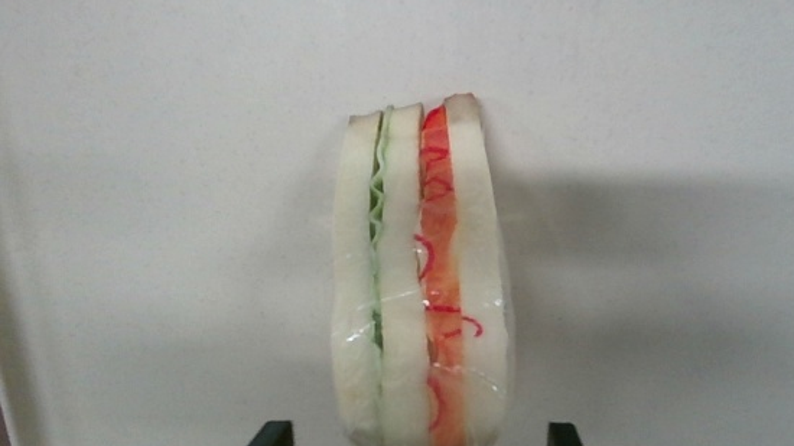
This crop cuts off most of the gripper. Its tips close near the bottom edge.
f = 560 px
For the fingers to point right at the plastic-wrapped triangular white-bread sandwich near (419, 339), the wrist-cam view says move up.
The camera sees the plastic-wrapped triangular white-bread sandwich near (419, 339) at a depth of 15 centimetres.
